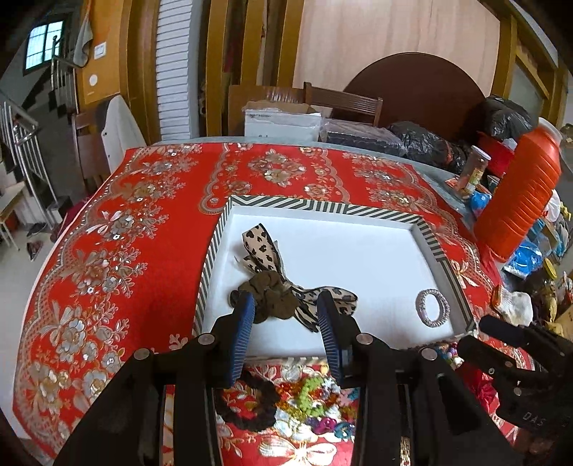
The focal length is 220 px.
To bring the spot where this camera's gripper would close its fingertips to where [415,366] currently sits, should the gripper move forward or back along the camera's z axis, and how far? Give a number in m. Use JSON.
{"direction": "back", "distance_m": 0.071}

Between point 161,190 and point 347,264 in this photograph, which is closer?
point 347,264

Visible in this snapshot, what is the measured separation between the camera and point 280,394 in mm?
170

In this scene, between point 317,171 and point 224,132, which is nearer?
point 317,171

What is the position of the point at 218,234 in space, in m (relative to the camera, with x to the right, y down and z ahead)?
(-0.086, -0.008, 0.267)

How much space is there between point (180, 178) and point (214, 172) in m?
0.074

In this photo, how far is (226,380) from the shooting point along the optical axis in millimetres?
64

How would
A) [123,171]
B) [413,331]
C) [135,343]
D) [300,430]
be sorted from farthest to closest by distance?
[123,171] → [413,331] → [135,343] → [300,430]

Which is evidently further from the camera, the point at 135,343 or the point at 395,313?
the point at 395,313

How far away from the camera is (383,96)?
36.24 inches

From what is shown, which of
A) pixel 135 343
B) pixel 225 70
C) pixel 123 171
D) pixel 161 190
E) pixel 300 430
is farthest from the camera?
pixel 225 70

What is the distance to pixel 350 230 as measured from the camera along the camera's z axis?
0.343m

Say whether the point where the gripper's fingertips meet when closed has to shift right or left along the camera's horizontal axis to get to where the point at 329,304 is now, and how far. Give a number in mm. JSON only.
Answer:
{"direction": "right", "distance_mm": 21}

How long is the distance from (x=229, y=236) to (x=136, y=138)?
990 mm

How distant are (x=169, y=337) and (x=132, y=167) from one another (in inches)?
18.53

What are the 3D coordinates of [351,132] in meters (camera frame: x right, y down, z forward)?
(0.228, -0.380, 0.687)

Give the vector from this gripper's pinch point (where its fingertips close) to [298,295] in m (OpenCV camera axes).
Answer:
(0.012, 0.022, 0.091)

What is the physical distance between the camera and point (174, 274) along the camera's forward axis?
0.253 metres

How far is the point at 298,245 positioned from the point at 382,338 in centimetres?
16.6

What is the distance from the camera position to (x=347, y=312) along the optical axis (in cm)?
20.1

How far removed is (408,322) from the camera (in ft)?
0.770

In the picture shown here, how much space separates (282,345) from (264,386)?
4.8cm

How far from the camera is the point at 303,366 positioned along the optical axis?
19.4 centimetres

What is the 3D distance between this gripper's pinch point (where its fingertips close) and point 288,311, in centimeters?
8.0

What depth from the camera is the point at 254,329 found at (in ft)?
0.705

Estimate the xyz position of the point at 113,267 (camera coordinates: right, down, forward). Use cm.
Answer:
(-24.8, 3.8, 24.1)

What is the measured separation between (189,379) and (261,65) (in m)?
1.251
